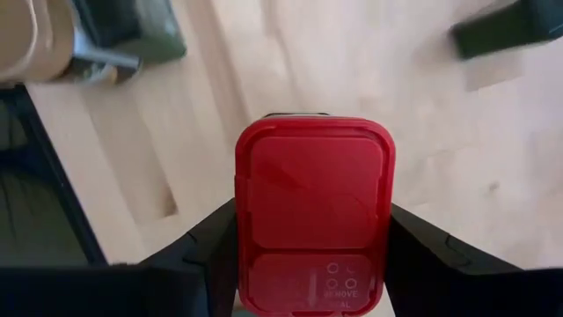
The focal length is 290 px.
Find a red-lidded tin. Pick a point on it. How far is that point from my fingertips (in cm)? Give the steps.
Where the fingertips would meet: at (311, 208), depth ≈ 10.9 cm
Red-lidded tin: at (313, 207), depth ≈ 8.2 cm
Ahead = object depth - fingertip depth = 8.2 - 10.9 = -2.7 cm
Right of the fingertips ≈ -0.2 cm
Down from the fingertips ≈ -0.5 cm
Straight-line distance = √(ahead² + right² + down²) = √((-2.7)² + (-0.2)² + (-0.5)²) = 2.8 cm
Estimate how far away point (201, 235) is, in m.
0.072
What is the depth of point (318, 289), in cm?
8.8
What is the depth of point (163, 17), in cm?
20.9
